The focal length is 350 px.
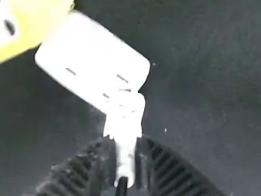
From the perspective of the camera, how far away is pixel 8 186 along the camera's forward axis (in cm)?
22.0

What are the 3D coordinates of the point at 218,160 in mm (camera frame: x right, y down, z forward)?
(50, 36, 199)

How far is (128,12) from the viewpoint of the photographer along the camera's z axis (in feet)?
0.553

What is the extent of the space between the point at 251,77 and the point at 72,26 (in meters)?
0.092

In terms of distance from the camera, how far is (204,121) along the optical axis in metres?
0.190

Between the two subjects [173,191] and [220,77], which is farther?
[220,77]

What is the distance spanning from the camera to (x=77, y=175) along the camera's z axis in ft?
0.356

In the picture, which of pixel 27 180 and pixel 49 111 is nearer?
pixel 49 111

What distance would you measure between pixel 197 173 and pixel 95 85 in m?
0.077

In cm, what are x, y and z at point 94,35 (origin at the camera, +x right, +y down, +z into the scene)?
(-1.7, -3.0, 16.9)

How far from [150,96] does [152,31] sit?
0.035 meters

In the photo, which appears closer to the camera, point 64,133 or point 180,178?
point 180,178

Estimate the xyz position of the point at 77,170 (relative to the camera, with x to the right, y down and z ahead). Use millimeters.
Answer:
(-17, 23, 111)

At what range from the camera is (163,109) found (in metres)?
0.188

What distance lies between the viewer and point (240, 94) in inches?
7.12

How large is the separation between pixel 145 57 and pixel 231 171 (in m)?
0.085

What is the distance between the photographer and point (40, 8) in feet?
0.457

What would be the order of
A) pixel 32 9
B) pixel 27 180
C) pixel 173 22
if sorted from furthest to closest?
pixel 27 180
pixel 173 22
pixel 32 9

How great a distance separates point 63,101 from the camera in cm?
19.2

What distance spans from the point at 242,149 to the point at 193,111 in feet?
0.122

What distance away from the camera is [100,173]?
116 millimetres

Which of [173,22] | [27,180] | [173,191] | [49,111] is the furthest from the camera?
[27,180]

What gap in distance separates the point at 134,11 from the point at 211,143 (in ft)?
0.274
